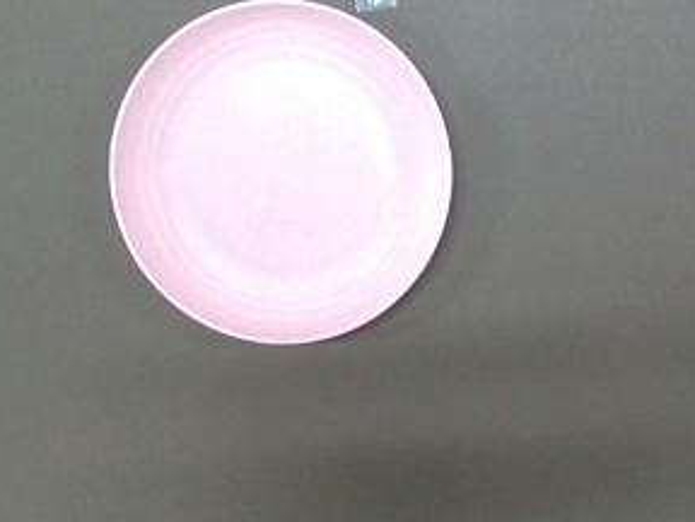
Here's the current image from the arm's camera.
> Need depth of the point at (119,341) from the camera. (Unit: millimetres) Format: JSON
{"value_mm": 592}
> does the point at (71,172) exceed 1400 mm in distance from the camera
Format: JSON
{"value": false}
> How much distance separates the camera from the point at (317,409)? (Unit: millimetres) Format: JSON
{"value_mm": 582}
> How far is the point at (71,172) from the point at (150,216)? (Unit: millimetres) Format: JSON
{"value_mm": 63}
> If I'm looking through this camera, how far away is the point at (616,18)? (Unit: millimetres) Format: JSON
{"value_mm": 529}
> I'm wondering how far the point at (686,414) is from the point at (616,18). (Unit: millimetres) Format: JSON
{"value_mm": 241}
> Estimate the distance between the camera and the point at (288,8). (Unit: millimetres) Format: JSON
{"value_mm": 533}
